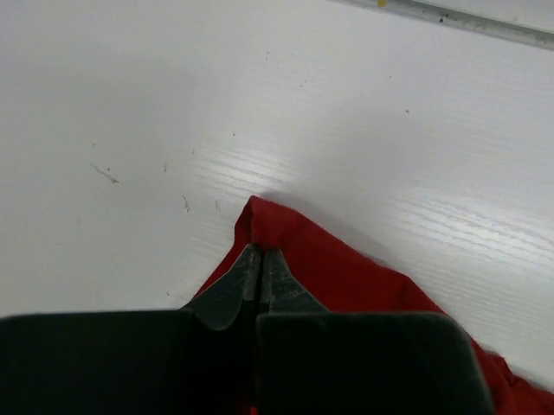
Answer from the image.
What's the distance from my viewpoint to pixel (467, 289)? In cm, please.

20.0 cm

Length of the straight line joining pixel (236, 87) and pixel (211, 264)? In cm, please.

11.0 cm

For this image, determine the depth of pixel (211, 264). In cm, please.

21.5 cm

